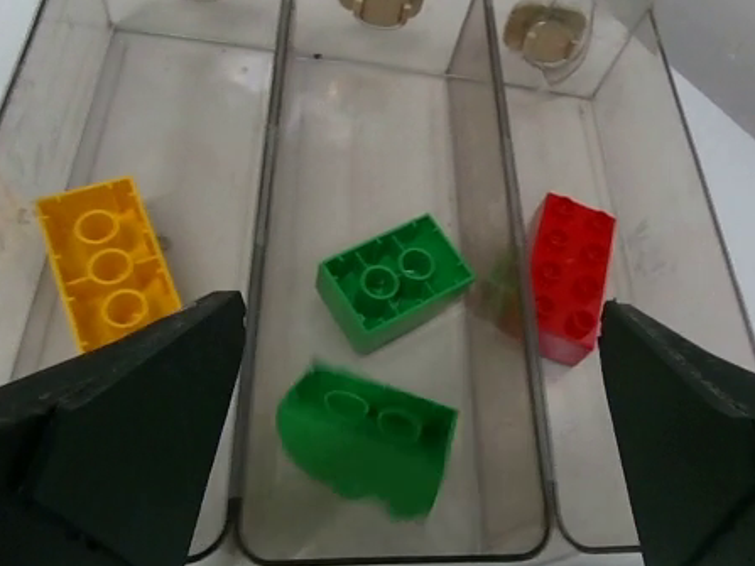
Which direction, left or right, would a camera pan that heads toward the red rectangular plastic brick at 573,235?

right

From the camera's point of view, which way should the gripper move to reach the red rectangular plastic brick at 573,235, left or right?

right

